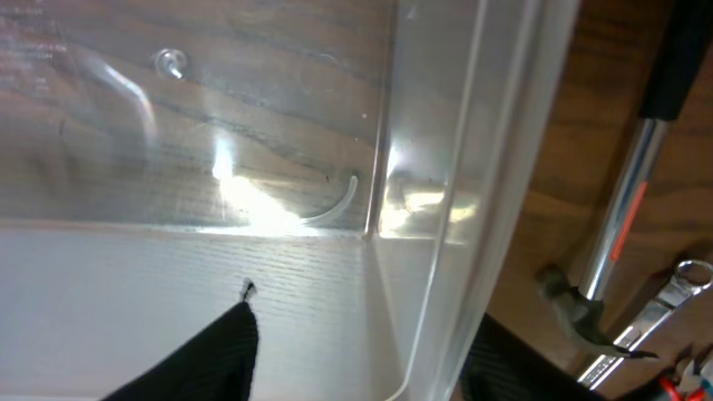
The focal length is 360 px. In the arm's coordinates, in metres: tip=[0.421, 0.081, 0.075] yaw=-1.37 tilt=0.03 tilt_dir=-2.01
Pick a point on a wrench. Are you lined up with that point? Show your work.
Wrench: at (680, 290)
Where the gripper would land: (349, 193)
Offset right in the picture: about 0.172 m
Offset up in the picture: about -0.051 m
Picture right, in the arm's axes = (cos(yaw), sin(yaw)) = (cos(-1.37), sin(-1.37)) = (0.199, -0.980)
Picture up, in the arm's axes = (-sin(yaw), cos(yaw)) = (0.980, 0.199)
Move = offset right * picture right + offset up * picture up = 0.172 * (0.199, -0.980) + (-0.051) * (0.980, 0.199) = (-0.016, -0.179) m
Target = tip + move = (0.421, 0.081) + (-0.016, -0.179) = (0.405, -0.098) m
Length of the move = sqrt((-0.016)^2 + (-0.179)^2) = 0.180 m
Lined up (within 0.02 m)? 0.180 >= 0.02, so no
